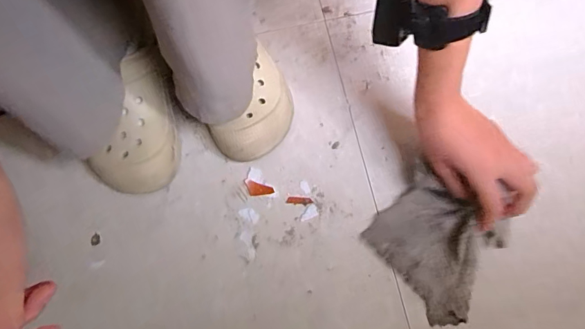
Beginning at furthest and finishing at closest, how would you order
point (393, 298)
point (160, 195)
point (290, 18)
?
point (290, 18) > point (160, 195) > point (393, 298)

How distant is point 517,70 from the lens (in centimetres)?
51.6

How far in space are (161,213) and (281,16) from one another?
293mm

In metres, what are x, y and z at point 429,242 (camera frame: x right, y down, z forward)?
(0.139, 0.079, 0.425)

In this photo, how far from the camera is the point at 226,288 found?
438mm

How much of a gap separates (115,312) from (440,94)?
0.388m

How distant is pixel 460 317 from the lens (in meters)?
0.411

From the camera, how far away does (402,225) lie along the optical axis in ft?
1.440

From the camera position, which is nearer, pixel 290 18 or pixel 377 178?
pixel 377 178

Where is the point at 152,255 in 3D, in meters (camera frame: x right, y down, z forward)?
(-0.154, 0.100, 0.460)

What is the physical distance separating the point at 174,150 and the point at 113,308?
178 mm

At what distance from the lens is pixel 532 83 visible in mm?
509

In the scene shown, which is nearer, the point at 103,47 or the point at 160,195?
the point at 103,47

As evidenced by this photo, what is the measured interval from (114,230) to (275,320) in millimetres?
206

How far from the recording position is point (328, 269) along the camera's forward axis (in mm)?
442

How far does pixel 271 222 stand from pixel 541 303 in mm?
297

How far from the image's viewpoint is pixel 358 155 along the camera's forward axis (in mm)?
483

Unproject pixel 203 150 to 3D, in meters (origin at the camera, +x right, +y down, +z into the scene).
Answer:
(-0.105, -0.017, 0.494)

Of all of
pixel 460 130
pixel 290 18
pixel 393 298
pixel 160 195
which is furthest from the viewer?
pixel 290 18

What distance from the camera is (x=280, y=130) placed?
45.6cm

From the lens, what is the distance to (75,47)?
0.355 m

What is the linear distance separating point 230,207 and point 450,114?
0.248m

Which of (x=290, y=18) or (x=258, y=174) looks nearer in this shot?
(x=258, y=174)
